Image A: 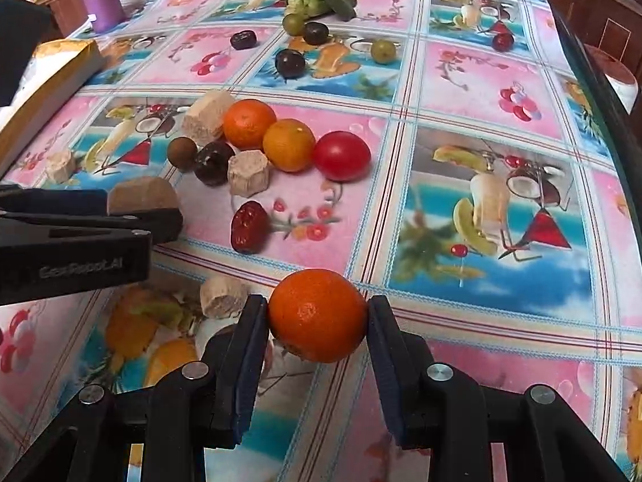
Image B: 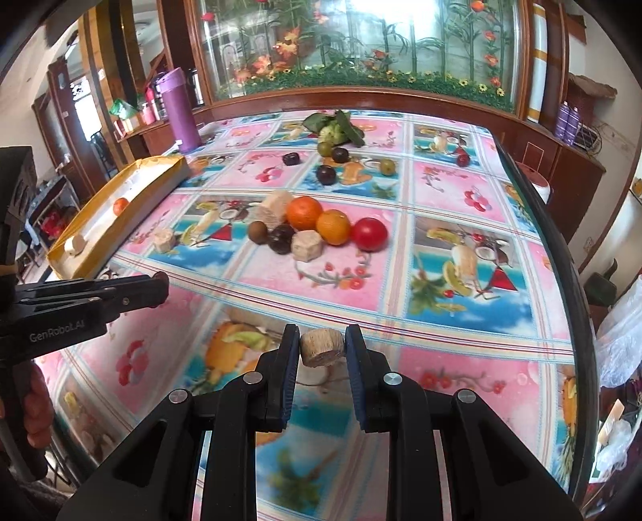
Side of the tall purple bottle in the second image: left.
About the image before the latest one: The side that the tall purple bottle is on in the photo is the left.
